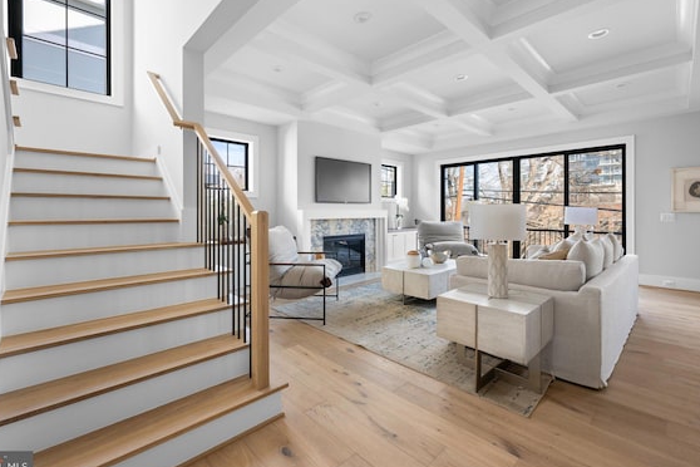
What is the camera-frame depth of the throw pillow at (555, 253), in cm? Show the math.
Opposite edges: (537, 258), (568, 253)
Real size across the line of sight ≈ 26.2 cm
Size in the image = √((568 - 537)² + (258 - 253)²) = 31 px
Focal length ≈ 330 px
Distance from the camera = focal length · real size / size in the image = 330 · 26.2 / 31 = 278.9 cm
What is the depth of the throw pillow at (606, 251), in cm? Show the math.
Opposite edges: (603, 235), (609, 267)
Real size across the line of sight ≈ 29.2 cm
Size in the image = √((609 - 603)² + (267 - 235)²) = 33 px
Distance from the camera = focal length · real size / size in the image = 330 · 29.2 / 33 = 292.0 cm
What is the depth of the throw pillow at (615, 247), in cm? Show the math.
Opposite edges: (610, 232), (615, 262)
Real size across the line of sight ≈ 31.1 cm
Size in the image = √((615 - 610)² + (262 - 232)²) = 30 px
Distance from the camera = focal length · real size / size in the image = 330 · 31.1 / 30 = 342.1 cm
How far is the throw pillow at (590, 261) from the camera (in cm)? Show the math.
Opposite edges: (586, 240), (587, 280)
Real size across the line of sight ≈ 30.8 cm
Size in the image = √((587 - 586)² + (280 - 240)²) = 40 px
Distance from the camera = focal length · real size / size in the image = 330 · 30.8 / 40 = 254.1 cm
